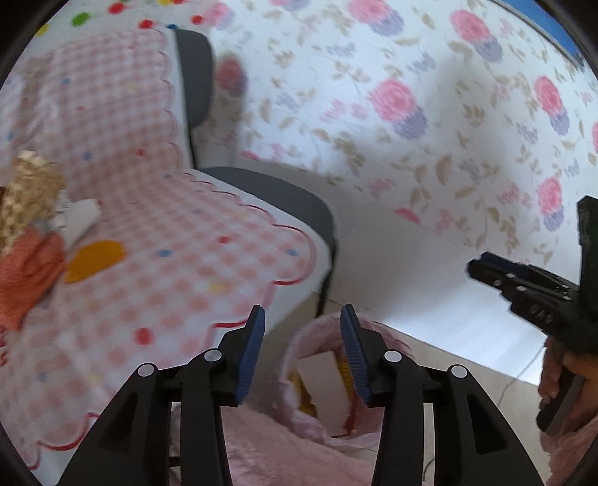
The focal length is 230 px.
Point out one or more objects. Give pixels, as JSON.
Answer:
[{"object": "white box", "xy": [82, 217]}, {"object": "orange packet", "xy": [26, 277]}, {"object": "gold patterned wrapper", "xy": [26, 194]}]

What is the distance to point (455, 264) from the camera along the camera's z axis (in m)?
0.55

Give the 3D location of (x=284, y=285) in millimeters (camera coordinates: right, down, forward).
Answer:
(-17, 32, 239)

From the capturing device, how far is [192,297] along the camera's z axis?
0.628 feet

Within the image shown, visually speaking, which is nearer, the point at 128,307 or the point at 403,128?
the point at 128,307

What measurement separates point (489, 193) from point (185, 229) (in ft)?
2.10

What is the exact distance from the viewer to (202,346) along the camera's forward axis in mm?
168

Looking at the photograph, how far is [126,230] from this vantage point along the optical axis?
244 millimetres

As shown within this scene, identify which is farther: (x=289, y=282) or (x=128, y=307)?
(x=289, y=282)

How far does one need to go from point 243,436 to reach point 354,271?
1.978ft

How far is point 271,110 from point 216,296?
0.57m

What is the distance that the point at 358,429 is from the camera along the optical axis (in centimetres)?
37.2

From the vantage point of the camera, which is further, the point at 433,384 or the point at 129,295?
the point at 129,295

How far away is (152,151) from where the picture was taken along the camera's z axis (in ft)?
1.16

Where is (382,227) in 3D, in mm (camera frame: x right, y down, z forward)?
(223, -73, 604)

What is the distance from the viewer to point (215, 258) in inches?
9.33

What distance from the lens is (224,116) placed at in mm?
618

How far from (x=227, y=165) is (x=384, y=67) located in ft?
1.89
